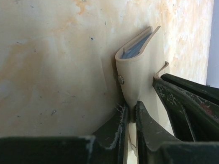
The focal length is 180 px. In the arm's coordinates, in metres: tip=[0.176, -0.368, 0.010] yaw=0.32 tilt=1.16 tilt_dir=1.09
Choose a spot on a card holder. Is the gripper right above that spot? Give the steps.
Card holder: pixel (137, 68)
Where the gripper would land: (123, 103)
Error right in the picture ≈ -0.015 m, ignoring height (the point only appears right of the landing spot because of the viewpoint)
Error up in the picture ≈ 0.032 m
Picture right, in the arm's axes = (cos(yaw), sin(yaw)) = (cos(0.32), sin(0.32)) = (0.949, 0.315)
Picture up, in the arm's axes = (-sin(yaw), cos(yaw)) = (-0.315, 0.949)
Move = error right × picture right + error up × picture up = -0.015 × (0.949, 0.315) + 0.032 × (-0.315, 0.949) = (-0.024, 0.026) m
New position = tip + move = (0.176, -0.368) + (-0.024, 0.026) = (0.152, -0.342) m
Distance to move = √((-0.024)² + 0.026²) = 0.035 m
Lined up (within 0.02 m)? 0.035 ≥ 0.02, so no
